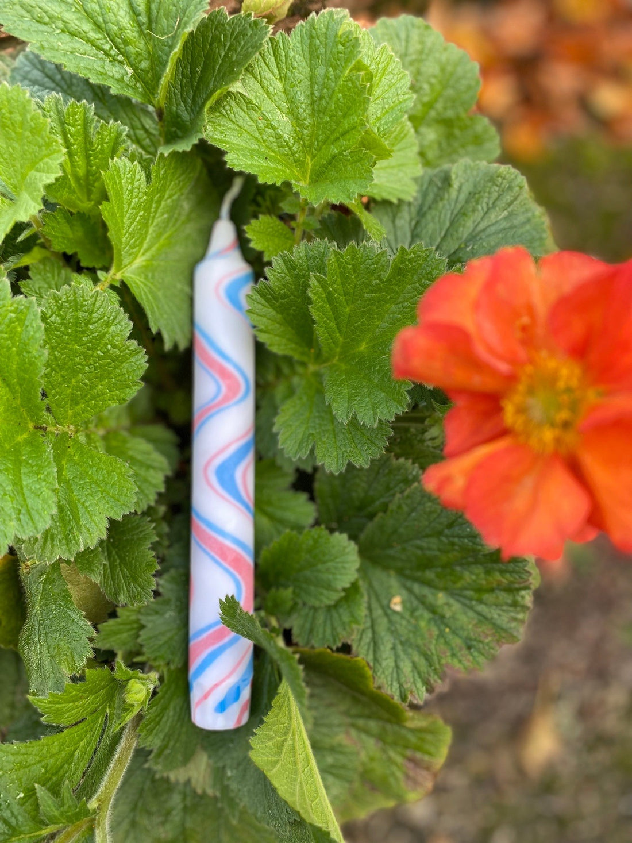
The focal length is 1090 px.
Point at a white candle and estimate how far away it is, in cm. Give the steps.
Pixel: (222, 480)
Endpoints: (218, 729), (239, 181)
Size in the image = sqrt((239 - 218)^2 + (729 - 181)^2) = 548 px
Actual size ≈ 11.0 cm
Distance = focal length * actual size / size in the image = 1090 * 11.0 / 548 = 21.9 cm
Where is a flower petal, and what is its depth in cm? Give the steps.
Pixel: (525, 501)
Endpoints: (469, 478), (582, 525)
Size in the image = sqrt((582 - 469)^2 + (525 - 478)^2) = 122 px
Actual size ≈ 1.8 cm
Distance = focal length * actual size / size in the image = 1090 * 1.8 / 122 = 16.1 cm
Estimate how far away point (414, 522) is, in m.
0.222
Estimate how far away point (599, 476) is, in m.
0.163
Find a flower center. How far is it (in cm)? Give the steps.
Pixel: (548, 404)
Endpoints: (534, 450), (561, 359)
Size in the image = sqrt((561 - 534)^2 + (450 - 359)^2) = 95 px
Actual size ≈ 1.5 cm
Distance = focal length * actual size / size in the image = 1090 * 1.5 / 95 = 17.2 cm
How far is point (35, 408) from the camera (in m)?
0.195
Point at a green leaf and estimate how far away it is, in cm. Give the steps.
Pixel: (433, 594)
Endpoints: (420, 485), (438, 680)
Size in the image = sqrt((438 - 420)^2 + (680 - 485)^2) = 196 px
Actual size ≈ 4.0 cm
Distance = focal length * actual size / size in the image = 1090 * 4.0 / 196 = 22.2 cm
